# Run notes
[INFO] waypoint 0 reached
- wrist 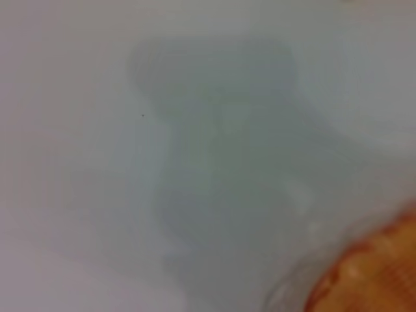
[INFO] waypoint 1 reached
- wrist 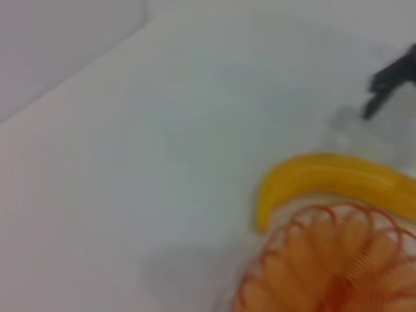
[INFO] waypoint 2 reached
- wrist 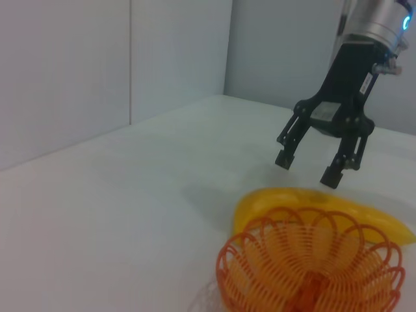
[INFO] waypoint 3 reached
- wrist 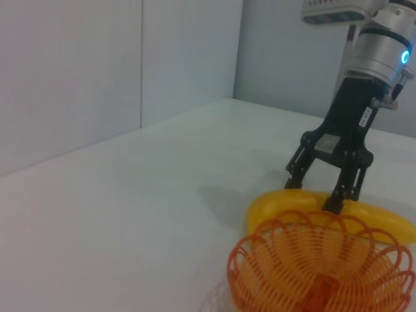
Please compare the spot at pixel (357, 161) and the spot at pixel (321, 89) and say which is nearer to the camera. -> The spot at pixel (357, 161)
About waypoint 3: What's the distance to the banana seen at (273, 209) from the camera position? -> Around 45.5 cm
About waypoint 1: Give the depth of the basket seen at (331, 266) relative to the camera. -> Around 36.6 cm
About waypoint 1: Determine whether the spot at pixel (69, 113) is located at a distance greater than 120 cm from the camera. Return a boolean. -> False
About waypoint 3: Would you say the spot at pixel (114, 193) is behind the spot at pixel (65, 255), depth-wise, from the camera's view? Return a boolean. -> True
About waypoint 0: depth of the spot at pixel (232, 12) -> Around 30.4 cm
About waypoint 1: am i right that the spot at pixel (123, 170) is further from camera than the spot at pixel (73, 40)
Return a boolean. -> False
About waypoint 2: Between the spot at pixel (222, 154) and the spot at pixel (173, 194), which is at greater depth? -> The spot at pixel (222, 154)
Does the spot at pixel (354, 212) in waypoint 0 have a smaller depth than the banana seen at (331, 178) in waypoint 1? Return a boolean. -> True
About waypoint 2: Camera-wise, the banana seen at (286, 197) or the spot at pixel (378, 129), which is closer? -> The banana seen at (286, 197)
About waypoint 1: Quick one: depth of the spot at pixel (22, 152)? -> Around 46.4 cm
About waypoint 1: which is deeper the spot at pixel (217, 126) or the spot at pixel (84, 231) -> The spot at pixel (217, 126)
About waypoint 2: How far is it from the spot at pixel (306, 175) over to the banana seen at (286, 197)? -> Around 16.2 cm
